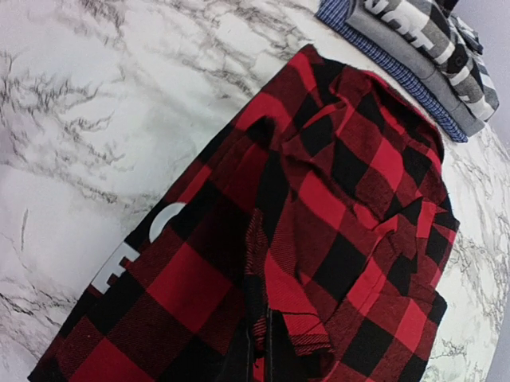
For the tool to point directly at the fabric at (433, 32), does it move up or down in the camera picture? -> up
Say how far the tool tip is from the cloth at (291, 215). Use inches. Leave out the unit. -> 3.4
Which side would I find the fabric at (433, 32) on relative to my fingers, left or right? -> right
The fabric at (433, 32): how far in front of the fingers, along the direction the hand points in inches? Leave out the unit. -> 8.8
